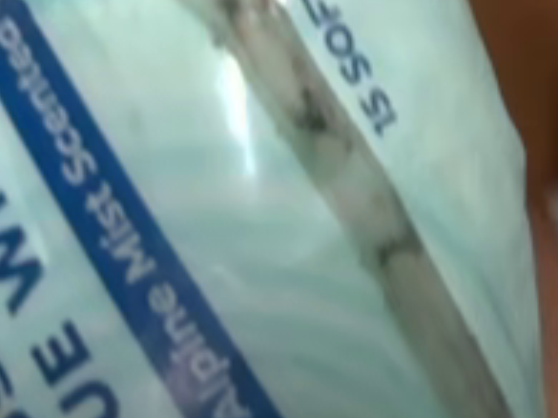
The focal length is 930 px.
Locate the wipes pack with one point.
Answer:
[187,247]

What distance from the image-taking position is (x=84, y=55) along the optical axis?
63mm

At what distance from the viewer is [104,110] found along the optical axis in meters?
0.063

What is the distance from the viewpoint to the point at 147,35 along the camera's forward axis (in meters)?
0.064

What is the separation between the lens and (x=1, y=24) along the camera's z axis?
0.064 metres

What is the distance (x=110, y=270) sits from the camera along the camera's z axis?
62 millimetres

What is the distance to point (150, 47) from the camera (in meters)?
0.064

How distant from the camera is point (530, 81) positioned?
23.65 inches
